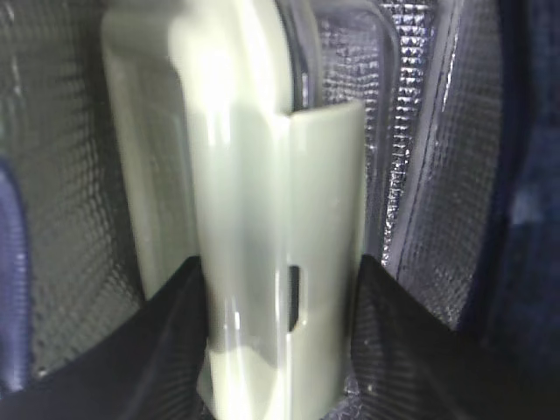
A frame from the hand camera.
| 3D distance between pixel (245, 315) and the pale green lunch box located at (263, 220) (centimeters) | 2.6 |
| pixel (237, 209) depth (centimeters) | 9.5 |
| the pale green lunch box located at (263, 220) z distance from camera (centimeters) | 9.3 |
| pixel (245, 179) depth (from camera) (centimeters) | 9.2 |
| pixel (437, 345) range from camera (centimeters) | 7.6 |
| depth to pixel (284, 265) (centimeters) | 9.6 |
